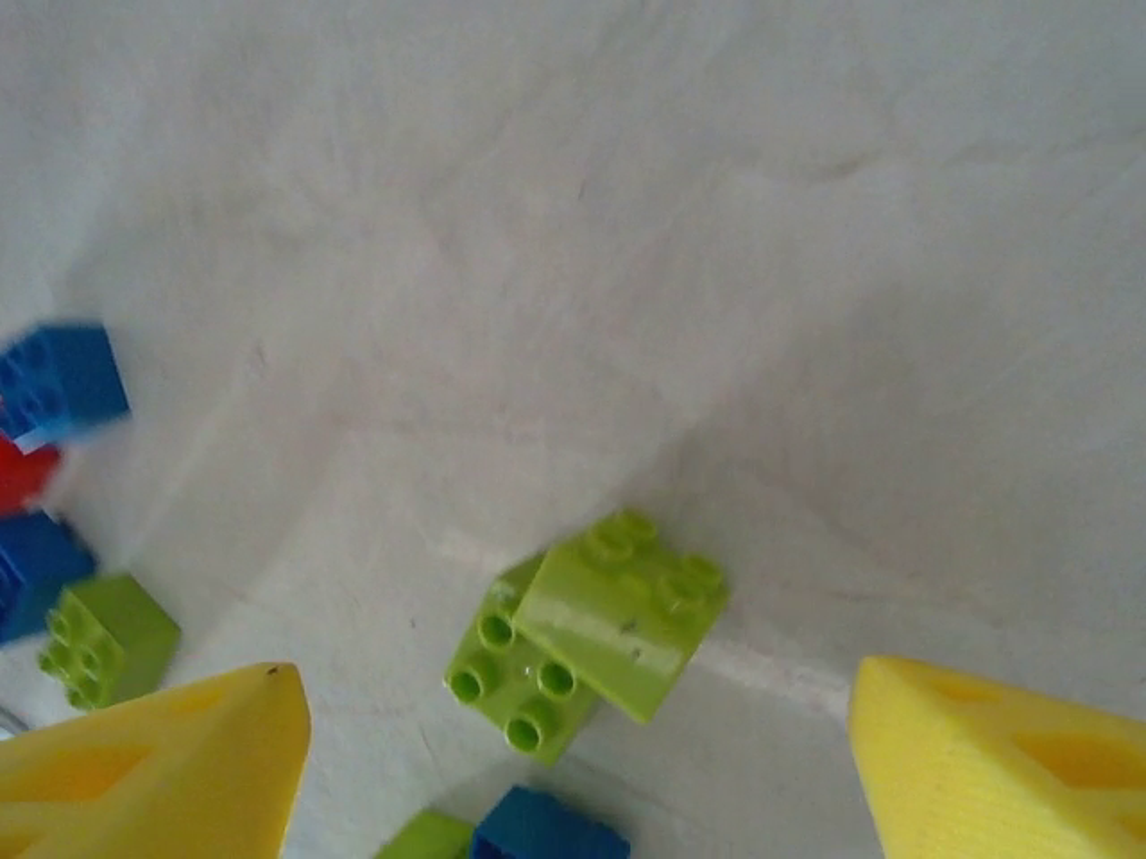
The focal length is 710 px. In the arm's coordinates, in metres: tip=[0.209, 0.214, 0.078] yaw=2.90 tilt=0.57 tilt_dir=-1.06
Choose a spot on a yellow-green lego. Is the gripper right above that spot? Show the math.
Yellow-green lego: at (498, 675)
Spot straight below the gripper: (654, 619)
Gap right in the picture: about -0.039 m
Gap up in the picture: about -0.021 m
Picture right, in the arm's axes = (cos(yaw), sin(yaw)) = (cos(2.90), sin(2.90)) = (-0.971, 0.239)
Picture up, in the arm's axes = (-sin(yaw), cos(yaw)) = (-0.239, -0.971)
Move = gap right * picture right + gap up * picture up = -0.039 * (-0.971, 0.239) + (-0.021) * (-0.239, -0.971) = (0.043, 0.011) m
Target = tip + move = (0.209, 0.214) + (0.043, 0.011) = (0.252, 0.225) m
Length of the move = sqrt(0.043^2 + 0.011^2) = 0.044 m
Lined up (within 0.02 m)? 0.044 >= 0.02, so no
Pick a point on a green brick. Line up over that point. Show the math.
Green brick: at (432, 831)
Spot straight below the gripper: (654, 619)
Gap right in the picture: about -0.068 m
Gap up in the picture: about -0.072 m
Picture right, in the arm's axes = (cos(yaw), sin(yaw)) = (cos(2.90), sin(2.90)) = (-0.971, 0.239)
Picture up, in the arm's axes = (-sin(yaw), cos(yaw)) = (-0.239, -0.971)
Move = gap right * picture right + gap up * picture up = -0.068 * (-0.971, 0.239) + (-0.072) * (-0.239, -0.971) = (0.083, 0.054) m
Target = tip + move = (0.209, 0.214) + (0.083, 0.054) = (0.292, 0.268) m
Length of the move = sqrt(0.083^2 + 0.054^2) = 0.099 m
Lined up before the move (within 0.02 m)? 0.099 >= 0.02, so no
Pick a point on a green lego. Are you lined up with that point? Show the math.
Green lego: at (110, 652)
Spot straight below the gripper: (654, 619)
Gap right in the picture: about -0.177 m
Gap up in the picture: about -0.037 m
Picture right, in the arm's axes = (cos(yaw), sin(yaw)) = (cos(2.90), sin(2.90)) = (-0.971, 0.239)
Picture up, in the arm's axes = (-sin(yaw), cos(yaw)) = (-0.239, -0.971)
Move = gap right * picture right + gap up * picture up = -0.177 * (-0.971, 0.239) + (-0.037) * (-0.239, -0.971) = (0.181, -0.006) m
Target = tip + move = (0.209, 0.214) + (0.181, -0.006) = (0.390, 0.208) m
Length of the move = sqrt(0.181^2 + (-0.006)^2) = 0.181 m
Lined up (within 0.02 m)? 0.181 >= 0.02, so no
